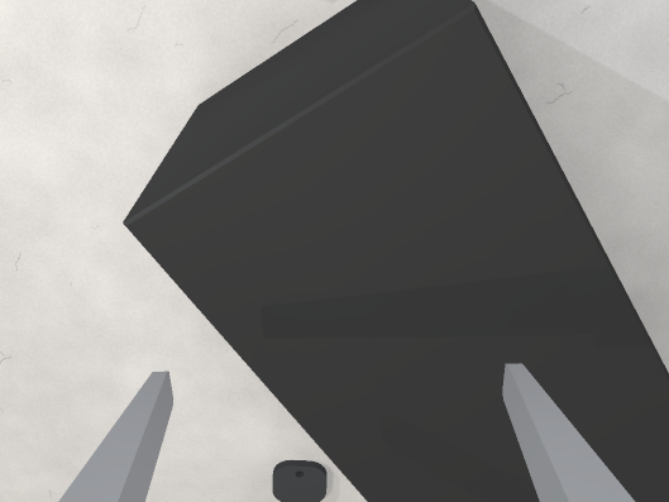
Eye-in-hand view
Is the key @ (x=299, y=482) found on the right side of the jaws from the camera's view? no
Is the box @ (x=412, y=259) found on the right side of the jaws from the camera's view? yes
Is the spot at pixel (x=156, y=148) found on the right side of the jaws from the camera's view? no
Determine the axial distance between the fingertips and the box @ (x=412, y=259). Measure in cm. Digits only. 1.8
By how much should the gripper move forward to bring its tips level with the key @ (x=299, y=482) in cm? Digits only. 10.6
Can you tell how far the spot at pixel (x=156, y=148) is from the camera in cm? Digits only. 21.3
